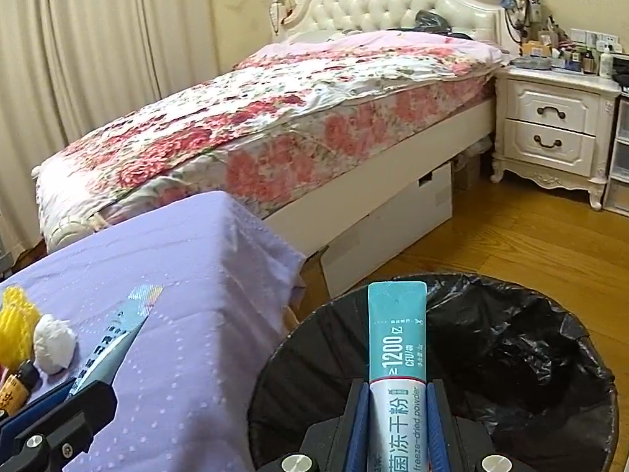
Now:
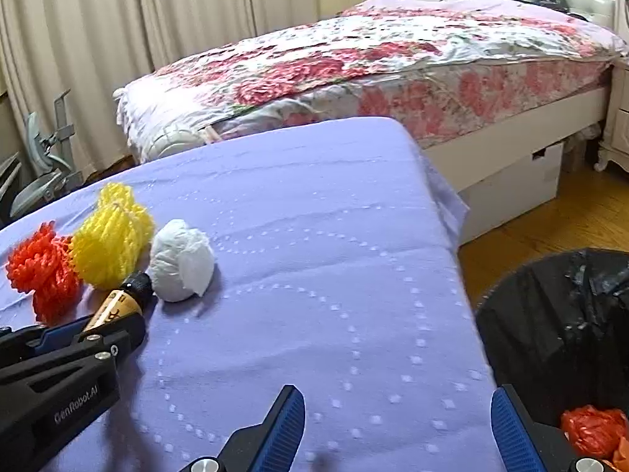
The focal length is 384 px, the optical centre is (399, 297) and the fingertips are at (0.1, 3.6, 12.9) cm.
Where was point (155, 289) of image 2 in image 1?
[39, 367]
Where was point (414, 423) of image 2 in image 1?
[162, 440]
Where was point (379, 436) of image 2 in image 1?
[143, 450]
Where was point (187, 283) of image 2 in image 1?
[55, 360]
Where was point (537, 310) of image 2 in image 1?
[343, 342]
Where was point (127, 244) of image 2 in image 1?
[23, 334]
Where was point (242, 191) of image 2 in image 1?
[101, 280]
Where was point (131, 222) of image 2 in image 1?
[24, 316]
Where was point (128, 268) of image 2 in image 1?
[25, 352]
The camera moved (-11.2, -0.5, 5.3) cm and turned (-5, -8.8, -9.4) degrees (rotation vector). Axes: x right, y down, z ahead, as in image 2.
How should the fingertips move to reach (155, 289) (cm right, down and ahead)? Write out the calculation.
Match in image 1: (39, 367)
Lens distortion: too large to triangulate
Depth ≈ 17.9 cm
Right of the camera ≈ -13.3 cm
Down from the camera ≈ -0.4 cm
Offset = (right, down, depth) − fingertips = (-13.3, -0.4, 17.9) − (0.1, 3.6, 12.9) = (-13.4, -4.0, 5.0) cm
Is that point where the fingertips would close? no
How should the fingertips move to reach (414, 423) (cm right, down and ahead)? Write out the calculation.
Match in image 1: (162, 440)
Lens distortion: too large to triangulate
Depth ≈ 13.2 cm
Right of the camera ≈ 0.5 cm
Down from the camera ≈ 4.5 cm
Offset = (right, down, depth) − fingertips = (0.5, 4.5, 13.2) − (0.1, 3.6, 12.9) = (0.4, 0.9, 0.3) cm
Is that point where the fingertips would close? yes
